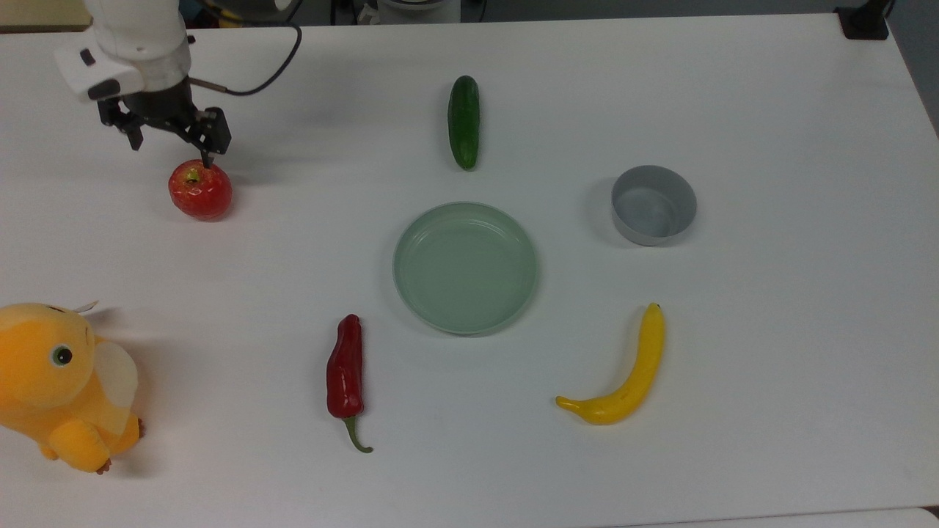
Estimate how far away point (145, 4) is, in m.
0.607
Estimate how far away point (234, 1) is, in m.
0.662
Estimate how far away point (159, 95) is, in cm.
71.9
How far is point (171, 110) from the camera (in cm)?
74.7
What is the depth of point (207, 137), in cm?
83.2
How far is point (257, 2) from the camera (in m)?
0.661
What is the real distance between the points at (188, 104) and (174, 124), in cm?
3.6
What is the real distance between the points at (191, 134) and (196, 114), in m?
0.033
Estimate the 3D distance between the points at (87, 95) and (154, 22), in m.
0.113
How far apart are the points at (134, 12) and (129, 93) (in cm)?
13.4
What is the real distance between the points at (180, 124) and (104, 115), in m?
0.097
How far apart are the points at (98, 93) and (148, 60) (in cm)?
6.5
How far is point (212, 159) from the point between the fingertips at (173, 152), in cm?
5.7
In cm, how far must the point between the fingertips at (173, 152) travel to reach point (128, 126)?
6.7
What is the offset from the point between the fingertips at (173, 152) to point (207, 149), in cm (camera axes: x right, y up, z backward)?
6.0, -0.4, 3.7
